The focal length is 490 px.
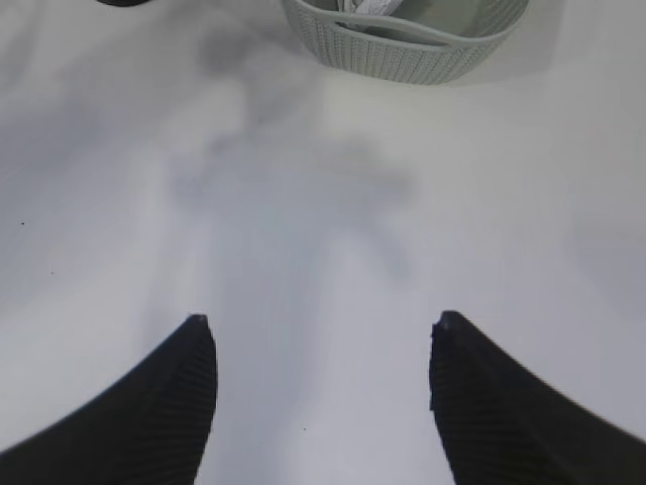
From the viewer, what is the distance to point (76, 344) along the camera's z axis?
341mm

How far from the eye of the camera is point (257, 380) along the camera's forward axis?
1.101 feet

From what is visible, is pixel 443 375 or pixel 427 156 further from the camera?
pixel 427 156

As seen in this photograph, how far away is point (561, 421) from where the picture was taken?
0.073 m

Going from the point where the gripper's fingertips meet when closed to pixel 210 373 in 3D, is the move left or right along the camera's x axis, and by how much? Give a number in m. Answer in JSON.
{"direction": "left", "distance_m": 0.025}

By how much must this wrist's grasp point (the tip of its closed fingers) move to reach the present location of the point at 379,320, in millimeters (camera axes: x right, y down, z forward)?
(38, 41, 220)

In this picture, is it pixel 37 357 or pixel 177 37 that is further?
pixel 177 37

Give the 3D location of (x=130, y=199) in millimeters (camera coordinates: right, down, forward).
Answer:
(-140, -17, 357)

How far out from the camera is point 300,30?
1.090 feet

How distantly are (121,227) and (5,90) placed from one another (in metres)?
0.140

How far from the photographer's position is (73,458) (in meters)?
0.065

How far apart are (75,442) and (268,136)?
31.0 cm

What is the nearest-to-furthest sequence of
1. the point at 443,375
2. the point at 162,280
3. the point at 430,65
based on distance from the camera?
the point at 443,375, the point at 430,65, the point at 162,280

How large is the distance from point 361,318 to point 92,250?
195 millimetres

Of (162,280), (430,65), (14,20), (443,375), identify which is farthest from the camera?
(14,20)

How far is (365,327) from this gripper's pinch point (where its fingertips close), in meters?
0.226

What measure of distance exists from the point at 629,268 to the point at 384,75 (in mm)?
217

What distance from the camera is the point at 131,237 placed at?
13.88 inches

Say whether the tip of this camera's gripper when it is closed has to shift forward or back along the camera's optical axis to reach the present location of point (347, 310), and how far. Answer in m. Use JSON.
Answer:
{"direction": "forward", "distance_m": 0.221}

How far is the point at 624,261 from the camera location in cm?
34.5

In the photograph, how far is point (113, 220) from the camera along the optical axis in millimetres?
355

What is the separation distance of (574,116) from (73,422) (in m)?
0.378

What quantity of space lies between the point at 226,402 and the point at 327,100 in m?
0.225

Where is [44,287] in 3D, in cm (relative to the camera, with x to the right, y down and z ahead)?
(-19.5, 4.4, 34.8)

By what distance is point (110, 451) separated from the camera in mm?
67

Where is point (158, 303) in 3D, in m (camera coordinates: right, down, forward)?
(-0.115, 0.055, 0.345)

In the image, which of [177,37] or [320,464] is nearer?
[320,464]
